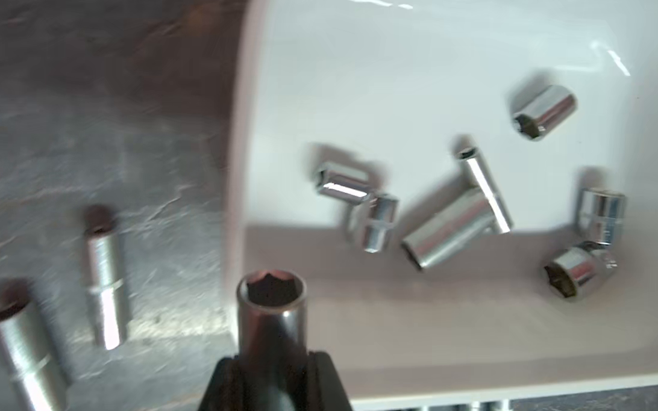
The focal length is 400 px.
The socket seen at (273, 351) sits 3 inches from the camera.
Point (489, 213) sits 9 inches from the camera.
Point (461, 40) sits 8 inches from the camera.
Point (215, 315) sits 8 inches from the camera.
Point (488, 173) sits 9 inches from the camera.
